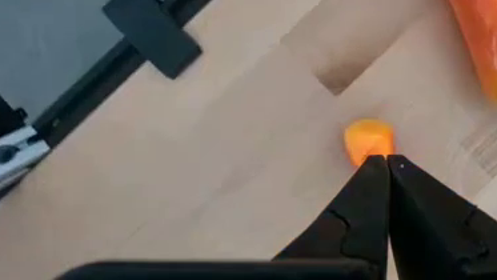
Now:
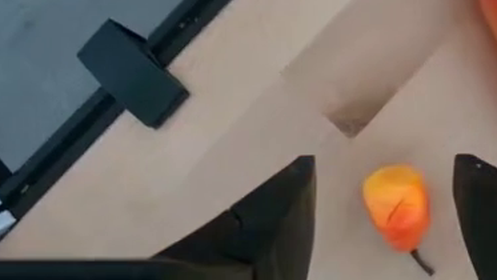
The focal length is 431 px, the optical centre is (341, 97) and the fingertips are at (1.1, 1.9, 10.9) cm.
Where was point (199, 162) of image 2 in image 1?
[209, 108]
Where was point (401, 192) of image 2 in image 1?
[374, 140]
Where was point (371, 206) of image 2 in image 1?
[349, 149]
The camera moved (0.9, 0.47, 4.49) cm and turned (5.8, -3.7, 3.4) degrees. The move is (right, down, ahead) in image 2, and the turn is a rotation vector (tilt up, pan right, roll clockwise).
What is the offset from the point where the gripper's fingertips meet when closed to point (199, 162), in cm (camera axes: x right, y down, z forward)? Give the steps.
Match in image 1: (209, 108)
Lens distortion: small
With the camera's turn undone = (209, 108) rotated by (-5.8, 3.7, -3.4) degrees = (240, 158)
Shift in x = 240 - 199 = 41 px
Pixels from centre = 240 - 341 = -101 px
Depth = (focal length * move right - pixels from centre * move ahead) / shift = (431 * 0.9 - (-101) * 4.49) / 41 = (387.9 - (-453.49)) / 41 = 841.39 / 41 = 20.5 cm
Right of the camera = (x - centre x) * depth / focal length = (199 - 341) * 20.5 / 431 = -6.8 cm
Down from the camera = (y - centre y) * depth / focal length = (162 - 97) * 20.5 / 431 = 3.1 cm
Offset = (right, down, depth) - fingertips = (-6.8, 3.1, 20.5) - (1.1, 1.9, 10.9) = (-7.9, 1.2, 9.6) cm
Between the fingers? no
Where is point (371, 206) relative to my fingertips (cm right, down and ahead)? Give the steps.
Match in image 1: (349, 149)
Lens distortion: small
With the camera's turn undone = (349, 149) rotated by (-5.8, 3.7, -3.4) degrees = (382, 193)
Shift in y = 193 - 206 = -13 px
Pixels from centre = 193 - 97 = 96 px
Depth = (focal length * move down - pixels from centre * move ahead) / shift = (431 * 0.47 - 96 * 4.49) / (-13) = (202.57 - 431.04) / (-13) = -228.47 / (-13) = 17.6 cm
Right of the camera = (x - centre x) * depth / focal length = (371 - 341) * 17.6 / 431 = 1.2 cm
Down from the camera = (y - centre y) * depth / focal length = (206 - 97) * 17.6 / 431 = 4.5 cm
Offset = (right, down, depth) - fingertips = (1.2, 4.5, 17.6) - (1.1, 1.9, 10.9) = (0.1, 2.6, 6.7) cm
Between the fingers? no
